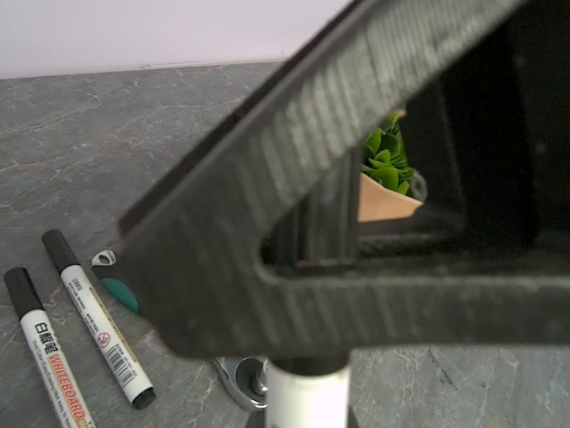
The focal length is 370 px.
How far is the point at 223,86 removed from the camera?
1.657ft

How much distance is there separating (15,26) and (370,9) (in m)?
0.464

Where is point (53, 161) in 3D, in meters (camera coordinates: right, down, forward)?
(-0.203, -0.043, 0.327)

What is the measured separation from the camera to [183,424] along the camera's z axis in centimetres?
22.2

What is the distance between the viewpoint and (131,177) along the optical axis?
0.343 metres

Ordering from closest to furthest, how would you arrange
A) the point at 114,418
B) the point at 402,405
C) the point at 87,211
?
the point at 114,418
the point at 402,405
the point at 87,211

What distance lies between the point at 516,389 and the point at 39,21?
0.566 meters

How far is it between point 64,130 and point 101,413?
10.02 inches

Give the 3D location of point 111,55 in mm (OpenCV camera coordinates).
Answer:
(-212, -181, 458)

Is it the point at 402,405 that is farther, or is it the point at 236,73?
the point at 236,73

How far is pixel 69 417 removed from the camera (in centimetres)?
19.7

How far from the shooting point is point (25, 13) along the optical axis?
0.378 meters

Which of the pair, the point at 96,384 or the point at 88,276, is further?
the point at 88,276

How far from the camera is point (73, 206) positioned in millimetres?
303

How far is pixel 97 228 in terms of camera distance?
29.5 cm

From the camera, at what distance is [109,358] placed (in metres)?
0.224

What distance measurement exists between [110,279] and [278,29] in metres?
0.501
